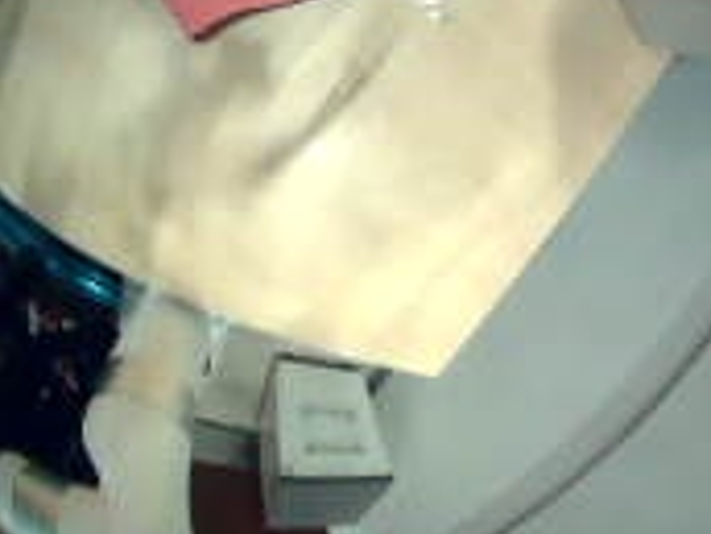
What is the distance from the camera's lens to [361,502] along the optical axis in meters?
1.018

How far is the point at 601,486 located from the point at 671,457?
17.5 cm

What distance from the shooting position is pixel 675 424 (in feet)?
1.178

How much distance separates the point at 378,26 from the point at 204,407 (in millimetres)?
1624

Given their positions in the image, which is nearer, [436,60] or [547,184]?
[436,60]

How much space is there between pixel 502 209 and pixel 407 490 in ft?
3.619

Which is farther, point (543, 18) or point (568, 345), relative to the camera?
point (568, 345)

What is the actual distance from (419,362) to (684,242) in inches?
26.07

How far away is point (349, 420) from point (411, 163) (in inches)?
41.73

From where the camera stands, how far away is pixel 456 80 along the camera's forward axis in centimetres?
23.9

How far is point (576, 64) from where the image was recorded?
0.752ft

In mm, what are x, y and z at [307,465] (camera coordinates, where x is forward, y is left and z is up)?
(919, 185, -619)

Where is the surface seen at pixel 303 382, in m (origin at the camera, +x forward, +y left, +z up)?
(1.194, 0.213, -0.438)

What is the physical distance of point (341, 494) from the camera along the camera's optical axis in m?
0.948

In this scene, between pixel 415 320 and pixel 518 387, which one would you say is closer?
pixel 415 320

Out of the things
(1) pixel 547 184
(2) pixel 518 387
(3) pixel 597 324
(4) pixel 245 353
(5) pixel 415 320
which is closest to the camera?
(1) pixel 547 184

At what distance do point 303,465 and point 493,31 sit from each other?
3.703ft

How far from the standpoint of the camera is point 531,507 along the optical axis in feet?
1.936

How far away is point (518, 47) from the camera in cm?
22.2

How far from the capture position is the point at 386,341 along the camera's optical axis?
1.248 feet

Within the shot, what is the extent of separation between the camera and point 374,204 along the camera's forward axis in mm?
292

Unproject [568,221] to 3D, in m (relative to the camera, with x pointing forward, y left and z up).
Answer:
(0.743, -0.604, 0.131)

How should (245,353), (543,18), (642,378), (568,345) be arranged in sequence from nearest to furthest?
(543,18), (642,378), (568,345), (245,353)
